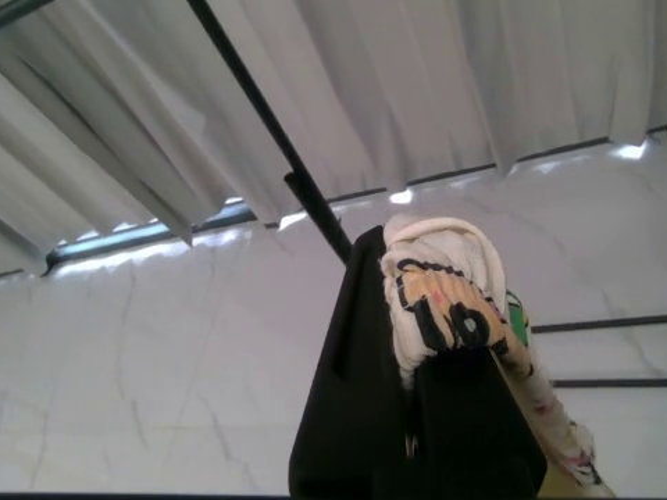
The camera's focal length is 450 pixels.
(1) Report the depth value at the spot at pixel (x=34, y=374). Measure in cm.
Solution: Roughly 195.6cm.
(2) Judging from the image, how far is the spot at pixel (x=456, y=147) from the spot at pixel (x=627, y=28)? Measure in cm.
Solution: ~59.7cm
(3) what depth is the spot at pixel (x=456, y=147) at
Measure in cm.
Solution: Its depth is about 160.2cm.
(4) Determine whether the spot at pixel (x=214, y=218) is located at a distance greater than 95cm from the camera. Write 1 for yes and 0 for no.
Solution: 1
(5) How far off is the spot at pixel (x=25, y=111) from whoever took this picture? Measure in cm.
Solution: Approximately 177.0cm.
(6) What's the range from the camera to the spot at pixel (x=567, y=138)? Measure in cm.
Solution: Roughly 149.1cm.
